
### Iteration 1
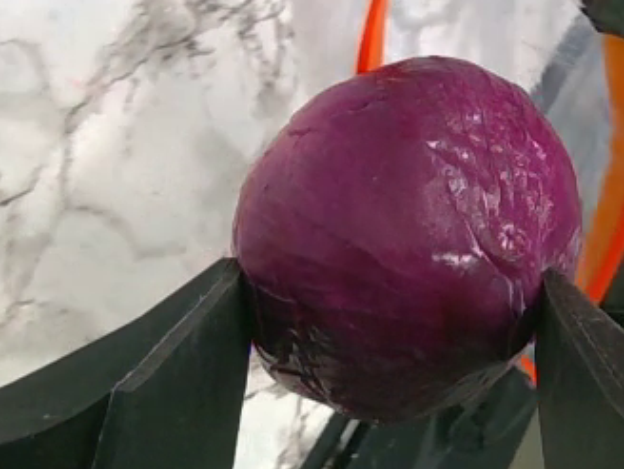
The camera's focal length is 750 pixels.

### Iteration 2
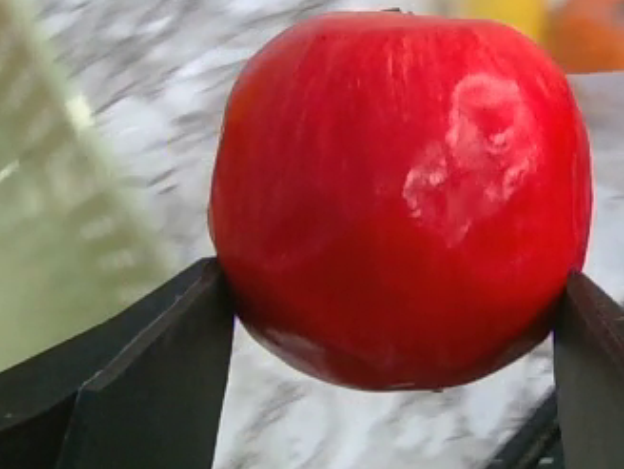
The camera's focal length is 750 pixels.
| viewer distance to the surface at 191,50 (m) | 0.376 |
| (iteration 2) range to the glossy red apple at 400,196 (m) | 0.116 |
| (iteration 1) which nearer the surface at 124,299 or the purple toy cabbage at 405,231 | purple toy cabbage at 405,231 |
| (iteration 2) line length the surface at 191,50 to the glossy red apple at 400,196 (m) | 0.284 |
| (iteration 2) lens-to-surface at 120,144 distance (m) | 0.358 |
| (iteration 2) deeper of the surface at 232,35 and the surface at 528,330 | surface at 232,35 |
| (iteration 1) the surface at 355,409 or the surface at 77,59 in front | surface at 355,409 |
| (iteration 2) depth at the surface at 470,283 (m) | 0.118 |
